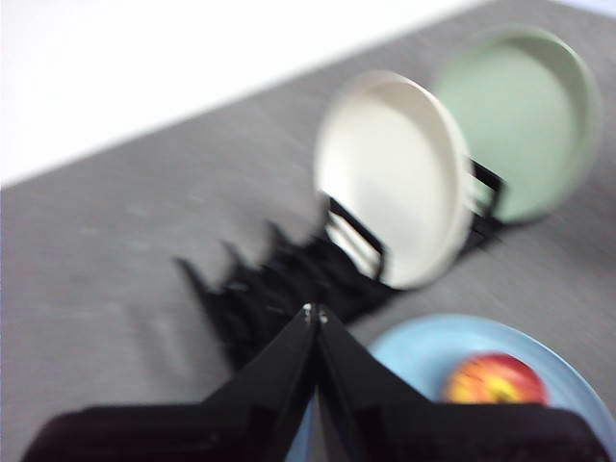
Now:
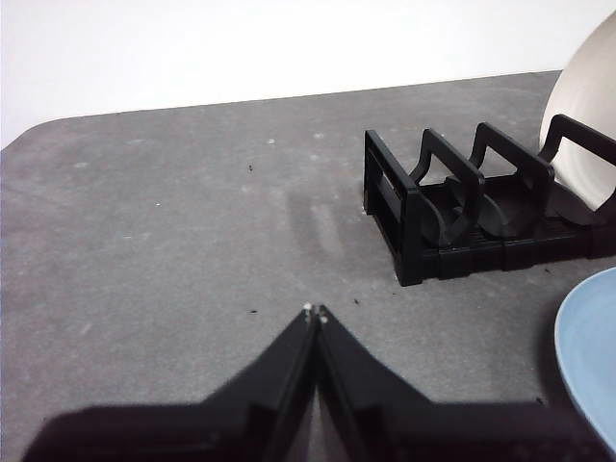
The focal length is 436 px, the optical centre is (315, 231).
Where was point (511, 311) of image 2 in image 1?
hidden
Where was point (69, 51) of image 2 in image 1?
out of view
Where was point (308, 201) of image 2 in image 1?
[148, 314]
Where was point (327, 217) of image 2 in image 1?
[169, 328]
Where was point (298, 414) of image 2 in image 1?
on the gripper
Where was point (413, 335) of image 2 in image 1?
hidden
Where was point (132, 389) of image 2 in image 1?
out of view
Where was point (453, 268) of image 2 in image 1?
hidden
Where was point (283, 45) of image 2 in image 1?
[66, 106]
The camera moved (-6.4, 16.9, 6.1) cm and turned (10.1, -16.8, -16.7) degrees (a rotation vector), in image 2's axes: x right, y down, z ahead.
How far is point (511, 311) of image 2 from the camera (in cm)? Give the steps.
Match in image 1: hidden, so can't triangulate
Depth ~ 29.4 cm
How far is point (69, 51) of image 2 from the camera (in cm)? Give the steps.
Match in image 1: out of view, so can't triangulate
Depth ~ 67.9 cm
